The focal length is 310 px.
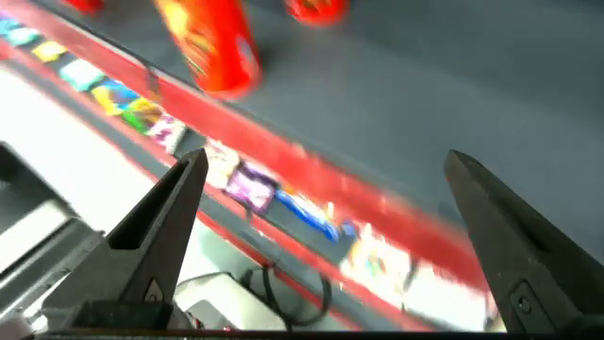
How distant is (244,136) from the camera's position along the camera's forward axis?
0.288 meters

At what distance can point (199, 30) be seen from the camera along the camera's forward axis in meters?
0.242

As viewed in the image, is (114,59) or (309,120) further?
(114,59)

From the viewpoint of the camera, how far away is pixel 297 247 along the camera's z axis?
65.0 cm

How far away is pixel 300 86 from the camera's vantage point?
29.5cm

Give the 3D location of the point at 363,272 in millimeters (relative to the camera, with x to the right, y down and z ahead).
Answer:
(117, 191, 591)

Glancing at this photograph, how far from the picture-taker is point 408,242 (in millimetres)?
235

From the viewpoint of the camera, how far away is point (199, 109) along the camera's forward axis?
309mm

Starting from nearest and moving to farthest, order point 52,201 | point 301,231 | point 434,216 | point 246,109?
point 434,216 < point 246,109 < point 52,201 < point 301,231

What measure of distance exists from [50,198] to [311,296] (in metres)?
0.755

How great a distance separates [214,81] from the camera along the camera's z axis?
284 mm

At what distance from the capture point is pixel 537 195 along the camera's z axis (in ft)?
0.725

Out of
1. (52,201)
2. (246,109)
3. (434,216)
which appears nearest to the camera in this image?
(434,216)

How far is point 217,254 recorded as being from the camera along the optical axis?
1.139 metres

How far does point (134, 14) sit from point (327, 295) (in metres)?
0.862

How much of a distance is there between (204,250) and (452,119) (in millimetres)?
1075

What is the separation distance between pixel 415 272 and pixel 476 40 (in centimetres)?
42.1

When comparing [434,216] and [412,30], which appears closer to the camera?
[434,216]

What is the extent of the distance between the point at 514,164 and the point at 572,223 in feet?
0.169

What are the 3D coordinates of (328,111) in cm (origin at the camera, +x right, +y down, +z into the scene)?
(2.4, -5.3, 27.7)

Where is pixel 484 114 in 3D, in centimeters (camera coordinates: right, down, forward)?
(15.2, -4.8, 25.9)

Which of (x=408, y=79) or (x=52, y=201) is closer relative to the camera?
(x=408, y=79)

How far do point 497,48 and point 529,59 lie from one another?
0.029 m
